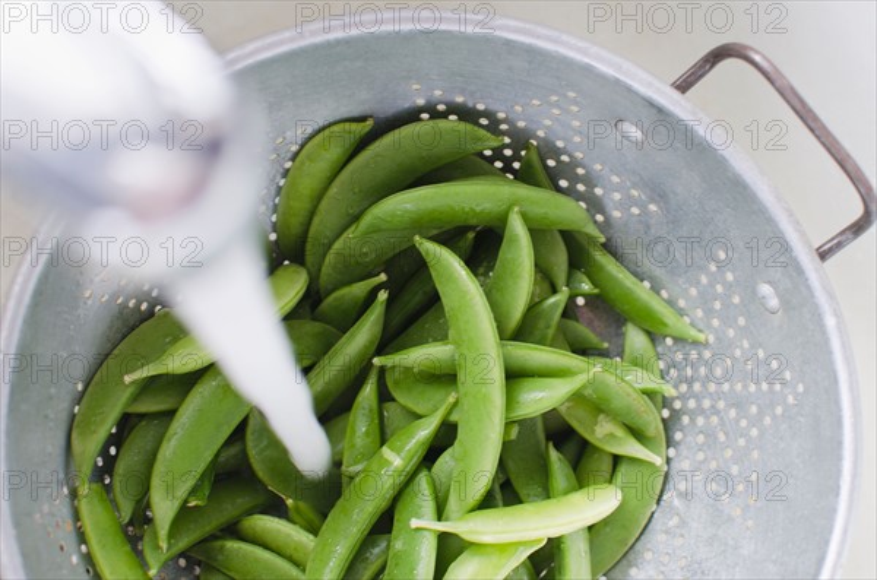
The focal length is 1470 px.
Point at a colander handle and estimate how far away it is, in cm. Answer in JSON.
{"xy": [807, 121], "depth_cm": 39.7}
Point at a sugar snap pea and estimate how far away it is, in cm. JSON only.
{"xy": [526, 364], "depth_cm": 40.5}
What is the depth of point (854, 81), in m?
0.510
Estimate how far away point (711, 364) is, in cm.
44.3
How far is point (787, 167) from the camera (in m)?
0.513
